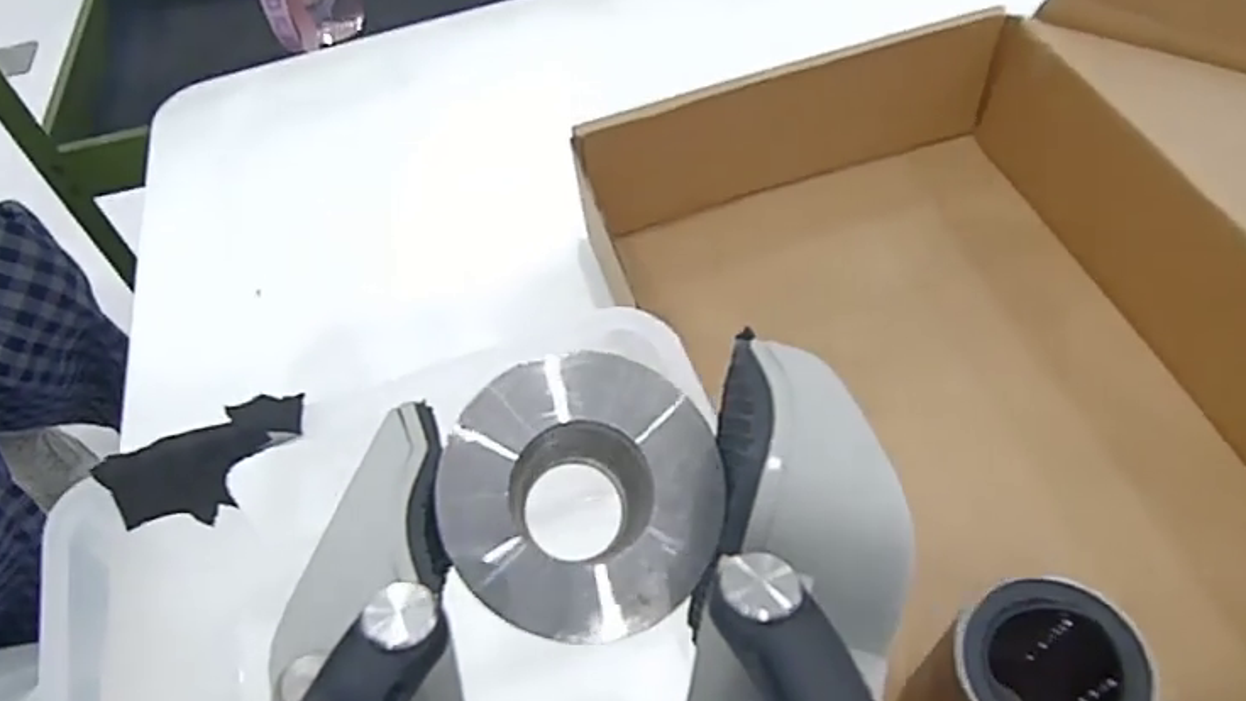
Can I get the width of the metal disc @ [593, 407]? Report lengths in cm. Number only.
3.9
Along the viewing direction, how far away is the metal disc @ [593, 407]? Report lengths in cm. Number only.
11.5
